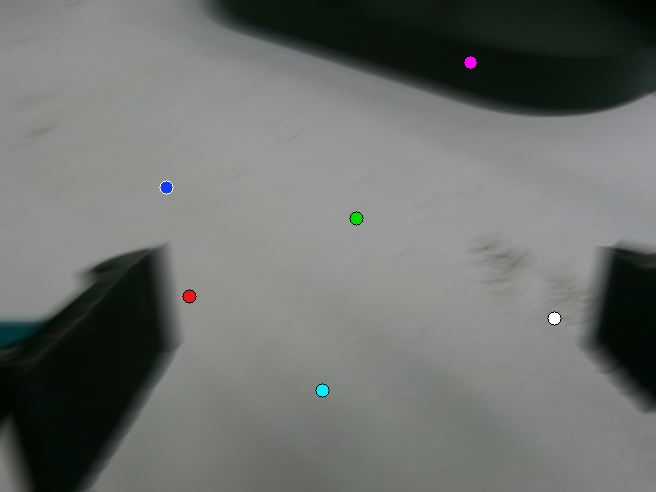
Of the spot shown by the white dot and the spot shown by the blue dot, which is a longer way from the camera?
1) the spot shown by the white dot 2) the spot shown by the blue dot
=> 2
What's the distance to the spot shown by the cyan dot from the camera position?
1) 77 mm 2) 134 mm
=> 2
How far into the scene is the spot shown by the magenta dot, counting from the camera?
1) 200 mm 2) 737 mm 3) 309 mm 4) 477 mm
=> 1
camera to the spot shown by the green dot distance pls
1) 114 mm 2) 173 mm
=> 2
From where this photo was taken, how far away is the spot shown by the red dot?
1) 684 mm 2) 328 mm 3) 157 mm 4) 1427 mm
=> 3
